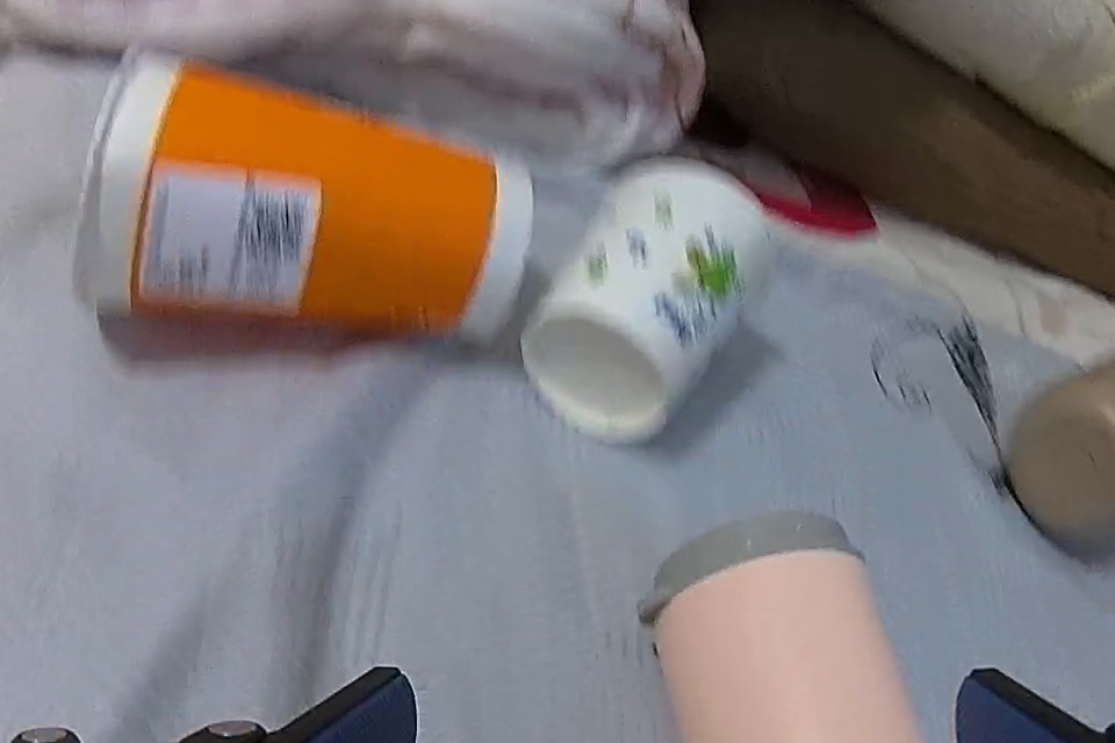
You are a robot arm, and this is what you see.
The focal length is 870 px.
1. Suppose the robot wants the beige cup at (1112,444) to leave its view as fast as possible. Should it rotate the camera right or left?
left
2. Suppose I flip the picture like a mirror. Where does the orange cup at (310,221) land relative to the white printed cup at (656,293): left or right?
right
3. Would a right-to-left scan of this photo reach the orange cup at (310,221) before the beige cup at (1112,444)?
no
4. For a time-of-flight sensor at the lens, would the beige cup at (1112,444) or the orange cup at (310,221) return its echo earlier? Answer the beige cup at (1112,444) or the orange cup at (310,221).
the orange cup
